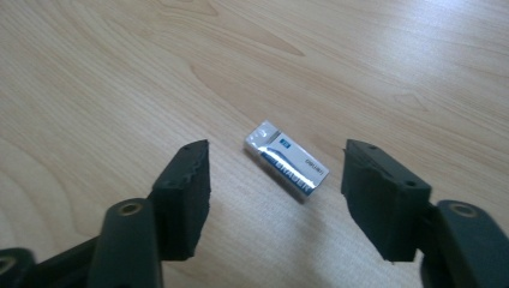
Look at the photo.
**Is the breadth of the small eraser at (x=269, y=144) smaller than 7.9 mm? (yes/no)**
No

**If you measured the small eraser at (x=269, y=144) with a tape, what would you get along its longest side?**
4.3 cm

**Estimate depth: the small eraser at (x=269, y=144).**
13.4 cm

